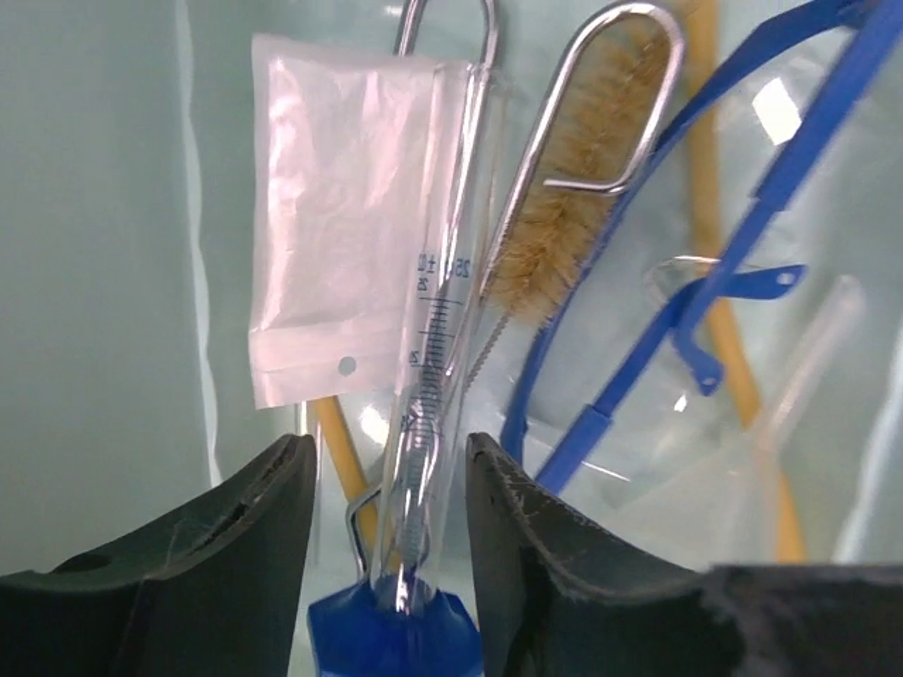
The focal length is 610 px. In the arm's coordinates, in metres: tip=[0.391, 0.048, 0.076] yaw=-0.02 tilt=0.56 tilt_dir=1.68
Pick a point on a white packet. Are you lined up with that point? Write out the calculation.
White packet: pixel (356, 109)
Where the gripper would land: (404, 397)
Error right in the image: about -0.011 m
Error up in the image: about 0.080 m
Image right, in the arm's axes = (cos(yaw), sin(yaw)) = (cos(-0.02), sin(-0.02)) = (1.000, -0.020)
Image up, in the arm's axes = (-sin(yaw), cos(yaw)) = (0.020, 1.000)
Move = error right * image right + error up * image up = -0.011 * (1.000, -0.020) + 0.080 * (0.020, 1.000) = (-0.009, 0.080) m
New position = tip + move = (0.391, 0.048) + (-0.009, 0.080) = (0.382, 0.128) m
Distance to move = sqrt((-0.009)^2 + 0.080^2) = 0.081 m
Lined up (within 0.02 m)? 0.081 >= 0.02, so no
